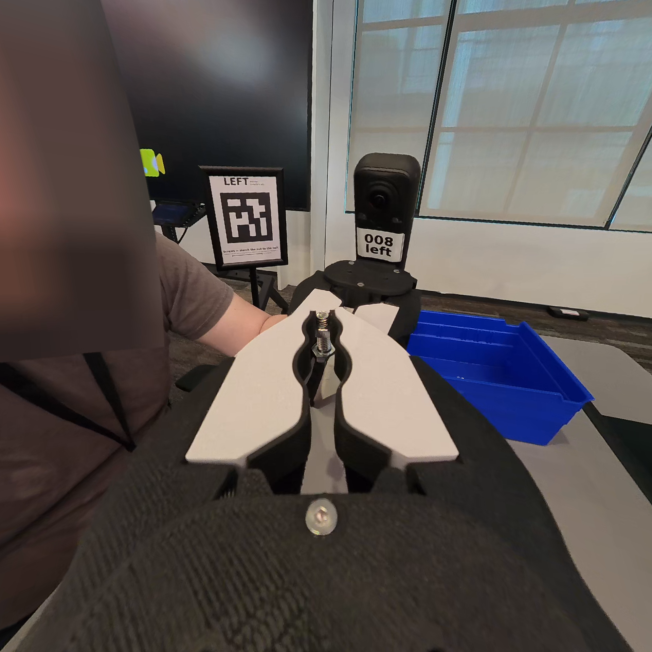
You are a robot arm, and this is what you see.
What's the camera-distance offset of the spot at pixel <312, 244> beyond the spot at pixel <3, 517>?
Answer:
Roughly 92 in farther from the camera.
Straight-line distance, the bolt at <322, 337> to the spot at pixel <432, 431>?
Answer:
~3 in
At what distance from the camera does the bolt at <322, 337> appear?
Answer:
Looks like 6 in.
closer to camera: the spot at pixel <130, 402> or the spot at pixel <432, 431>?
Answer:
I'd say the spot at pixel <432, 431>.
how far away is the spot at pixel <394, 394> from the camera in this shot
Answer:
3 in or so.
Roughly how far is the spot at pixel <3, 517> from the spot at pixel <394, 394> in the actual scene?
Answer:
My estimate is 16 in.
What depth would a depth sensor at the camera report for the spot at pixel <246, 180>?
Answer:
I'd estimate 33 in.
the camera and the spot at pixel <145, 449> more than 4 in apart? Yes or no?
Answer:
no
